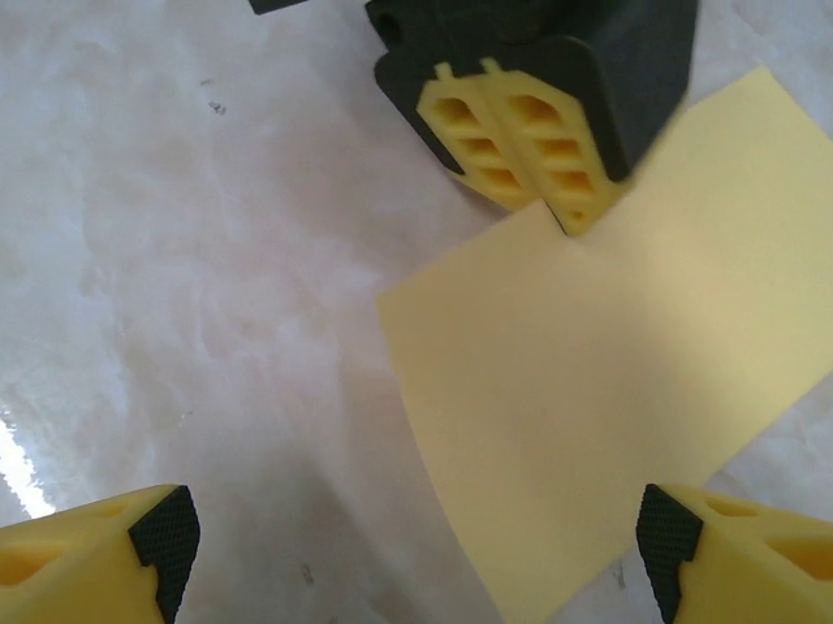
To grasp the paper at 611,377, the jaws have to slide right.
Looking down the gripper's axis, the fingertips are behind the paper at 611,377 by 6.5 centimetres.
